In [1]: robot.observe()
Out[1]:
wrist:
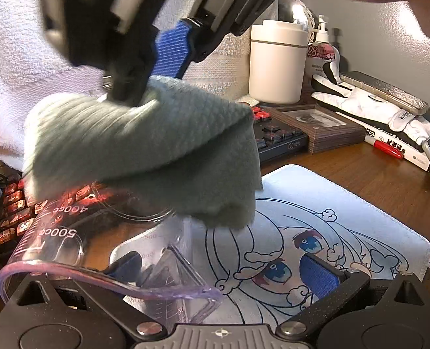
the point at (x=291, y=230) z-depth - 172 millimeters
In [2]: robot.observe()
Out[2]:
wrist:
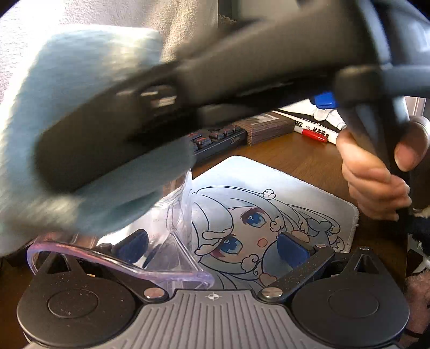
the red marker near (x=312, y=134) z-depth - 320 millimeters
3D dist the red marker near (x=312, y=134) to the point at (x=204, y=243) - 276 millimeters
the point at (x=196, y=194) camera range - 204 millimeters
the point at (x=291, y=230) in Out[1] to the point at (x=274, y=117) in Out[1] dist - 196 millimeters
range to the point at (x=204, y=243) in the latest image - 159 millimeters
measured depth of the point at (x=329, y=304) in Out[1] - 61 millimeters
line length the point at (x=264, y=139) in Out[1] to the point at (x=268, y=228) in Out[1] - 115 millimeters
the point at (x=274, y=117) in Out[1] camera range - 324 millimeters
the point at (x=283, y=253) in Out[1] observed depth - 154 millimeters
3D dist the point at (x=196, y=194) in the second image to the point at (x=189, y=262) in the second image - 78 millimeters
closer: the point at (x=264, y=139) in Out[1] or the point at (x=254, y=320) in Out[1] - the point at (x=254, y=320) in Out[1]
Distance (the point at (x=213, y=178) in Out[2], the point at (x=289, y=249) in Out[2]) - 125 millimeters
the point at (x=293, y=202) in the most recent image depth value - 198 millimeters
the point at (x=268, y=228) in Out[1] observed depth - 174 millimeters
